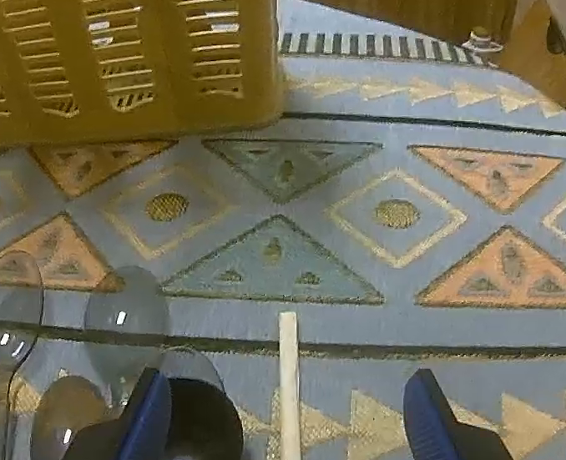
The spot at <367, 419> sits 16.6 cm from the camera.
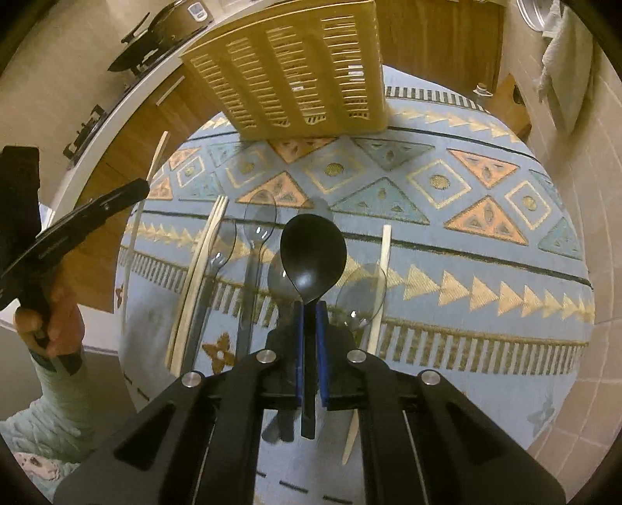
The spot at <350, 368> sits 7.6 cm from the camera.
